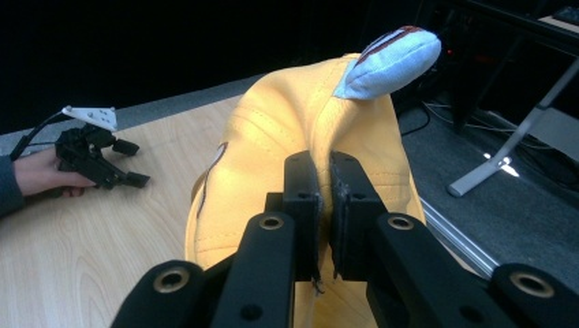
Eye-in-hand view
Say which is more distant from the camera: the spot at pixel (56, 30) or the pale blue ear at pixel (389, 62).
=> spot at pixel (56, 30)
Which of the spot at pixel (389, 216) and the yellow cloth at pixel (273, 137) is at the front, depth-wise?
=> spot at pixel (389, 216)
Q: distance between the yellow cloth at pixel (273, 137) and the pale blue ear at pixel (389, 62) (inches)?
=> 2.4
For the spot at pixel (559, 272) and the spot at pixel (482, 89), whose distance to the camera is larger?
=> spot at pixel (482, 89)
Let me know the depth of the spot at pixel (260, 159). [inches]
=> 5.3
